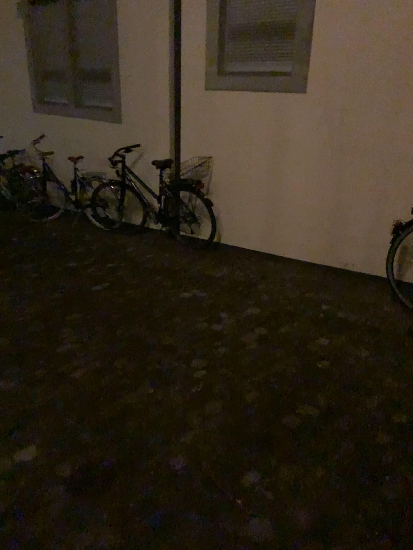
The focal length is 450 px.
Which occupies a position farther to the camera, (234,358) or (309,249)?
(309,249)

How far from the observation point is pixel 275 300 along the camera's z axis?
3449 mm

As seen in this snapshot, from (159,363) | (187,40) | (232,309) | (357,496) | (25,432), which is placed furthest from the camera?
(187,40)

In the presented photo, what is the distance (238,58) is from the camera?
160 inches

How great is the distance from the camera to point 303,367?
2562 mm

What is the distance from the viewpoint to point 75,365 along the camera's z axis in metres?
2.63

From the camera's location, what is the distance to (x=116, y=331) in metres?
3.04

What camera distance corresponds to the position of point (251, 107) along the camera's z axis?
4.04 metres

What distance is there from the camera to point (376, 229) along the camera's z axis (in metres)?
3.55

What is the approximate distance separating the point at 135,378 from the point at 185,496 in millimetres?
889

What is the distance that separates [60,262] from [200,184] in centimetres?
160

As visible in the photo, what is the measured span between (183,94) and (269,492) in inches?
153

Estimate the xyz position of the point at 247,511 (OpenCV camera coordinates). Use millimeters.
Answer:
(150, 874, 1638)

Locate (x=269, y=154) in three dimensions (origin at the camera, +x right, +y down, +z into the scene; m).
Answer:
(0.56, -1.02, 4.05)

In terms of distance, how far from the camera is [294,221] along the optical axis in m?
4.06

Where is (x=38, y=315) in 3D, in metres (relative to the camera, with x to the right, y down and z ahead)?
(-1.20, 0.34, 3.28)

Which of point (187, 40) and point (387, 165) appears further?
point (187, 40)

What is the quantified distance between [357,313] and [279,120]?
1.78 metres

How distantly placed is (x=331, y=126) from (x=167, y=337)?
6.85 feet

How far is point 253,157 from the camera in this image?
4168 mm

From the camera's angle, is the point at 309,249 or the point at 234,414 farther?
the point at 309,249

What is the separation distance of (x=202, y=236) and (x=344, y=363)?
236cm

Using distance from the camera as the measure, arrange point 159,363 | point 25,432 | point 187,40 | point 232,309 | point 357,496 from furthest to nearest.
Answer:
point 187,40
point 232,309
point 159,363
point 25,432
point 357,496
